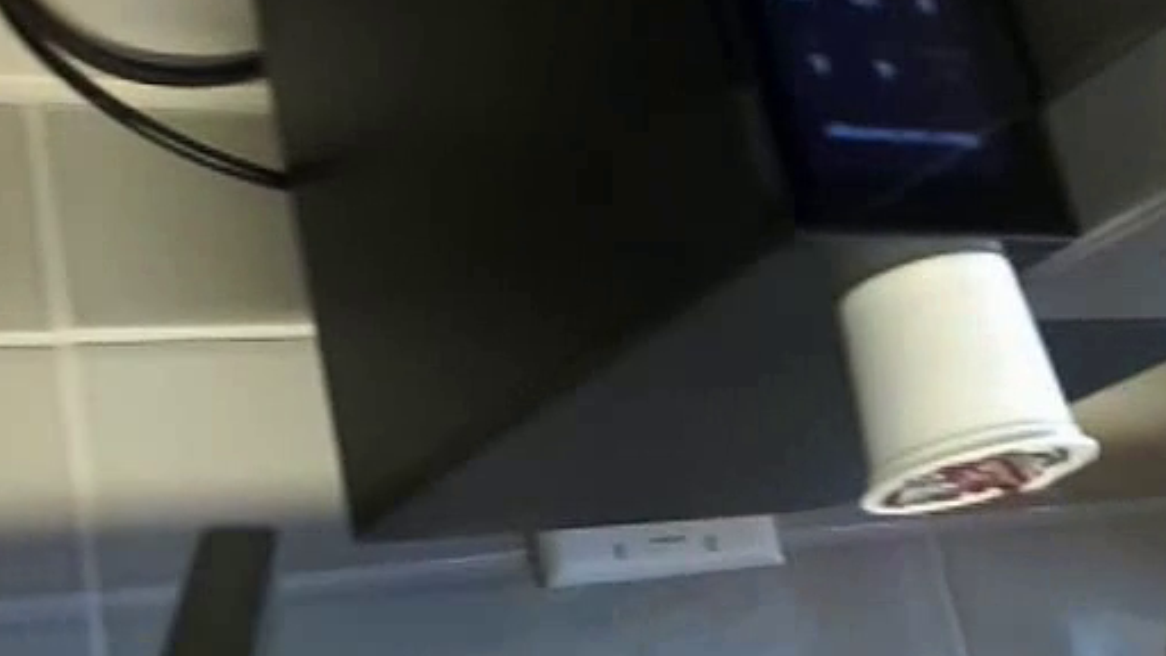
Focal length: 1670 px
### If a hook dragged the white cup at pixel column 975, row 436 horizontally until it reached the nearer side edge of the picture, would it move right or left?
right

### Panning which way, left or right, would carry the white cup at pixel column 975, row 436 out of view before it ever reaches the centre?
left

